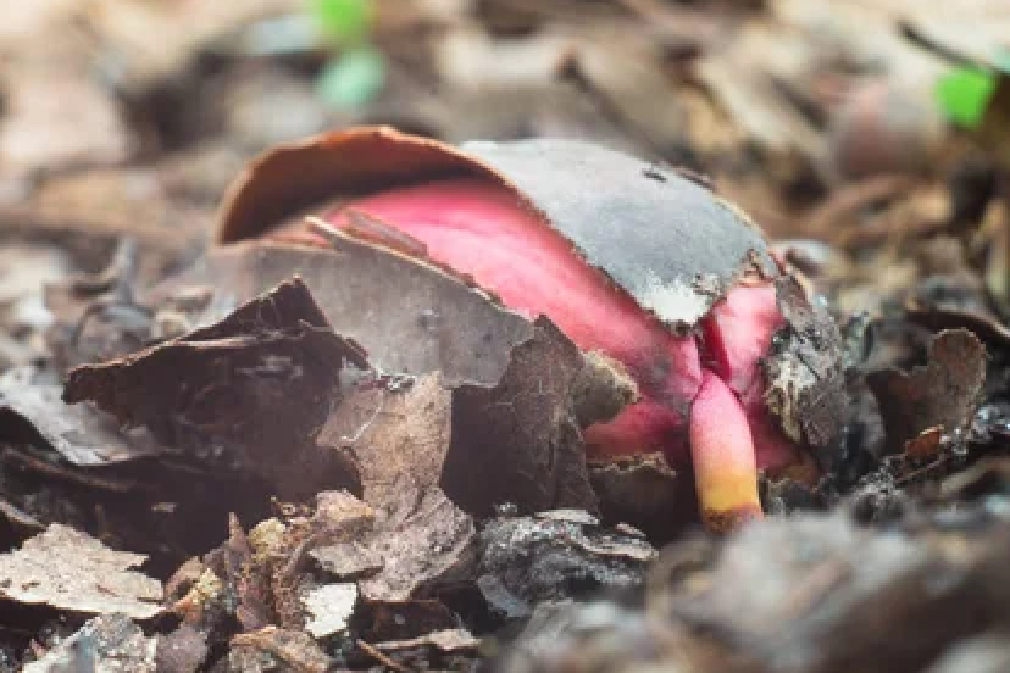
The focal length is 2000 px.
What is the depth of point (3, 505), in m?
0.079
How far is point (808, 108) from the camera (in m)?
0.126
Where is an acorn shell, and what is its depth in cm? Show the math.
Position in the image: (550, 181)
Opposite edges: (257, 162), (769, 254)
Apparent size = √((769 - 257)² + (254 - 162)²) = 520 px
Real size ≈ 2.0 cm
Depth = focal length × real size / apparent size = 2000 × 2.0 / 520 = 7.7 cm
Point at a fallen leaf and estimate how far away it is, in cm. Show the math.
Position in the image: (237, 391)
Opposite edges: (67, 396), (364, 366)
Apparent size = √((364 - 67)² + (396 - 366)²) = 299 px
Real size ≈ 1.2 cm
Depth = focal length × real size / apparent size = 2000 × 1.2 / 299 = 8.0 cm
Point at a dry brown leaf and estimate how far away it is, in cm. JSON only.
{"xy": [71, 576], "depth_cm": 7.5}
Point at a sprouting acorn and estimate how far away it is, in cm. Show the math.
Position in the image: (579, 276)
Opposite edges: (267, 154), (838, 403)
Apparent size = √((838 - 267)² + (403 - 154)²) = 623 px
Real size ≈ 2.4 cm
Depth = focal length × real size / apparent size = 2000 × 2.4 / 623 = 7.7 cm
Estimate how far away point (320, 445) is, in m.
0.076
